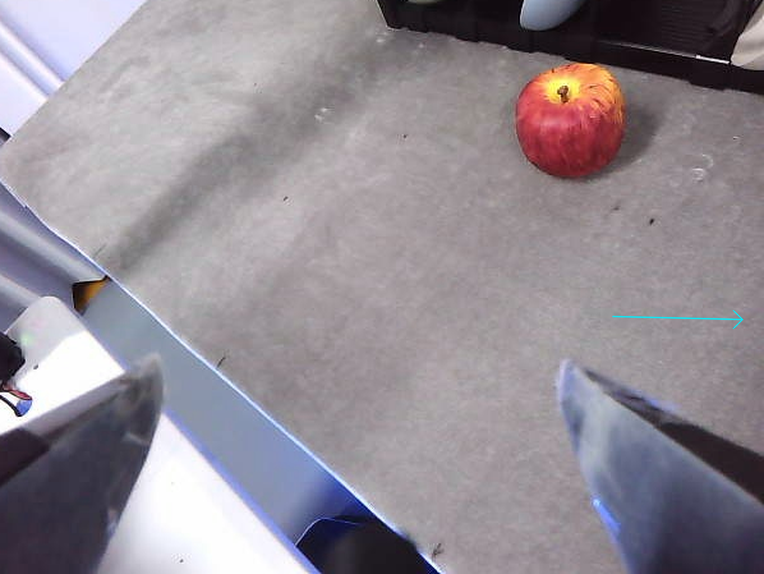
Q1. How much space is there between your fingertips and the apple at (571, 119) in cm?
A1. 29.8 cm

